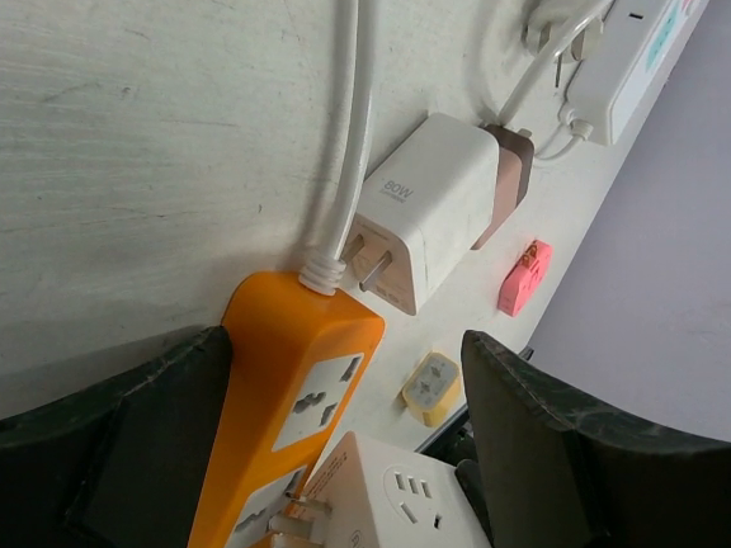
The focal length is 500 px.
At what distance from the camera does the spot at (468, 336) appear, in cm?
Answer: 14.3 cm
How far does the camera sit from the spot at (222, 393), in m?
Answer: 0.141 m
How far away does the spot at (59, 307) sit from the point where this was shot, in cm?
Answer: 10.7 cm
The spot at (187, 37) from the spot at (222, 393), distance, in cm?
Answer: 9.1 cm
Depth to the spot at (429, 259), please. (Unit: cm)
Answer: 17.6 cm
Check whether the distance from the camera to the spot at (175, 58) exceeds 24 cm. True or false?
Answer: false
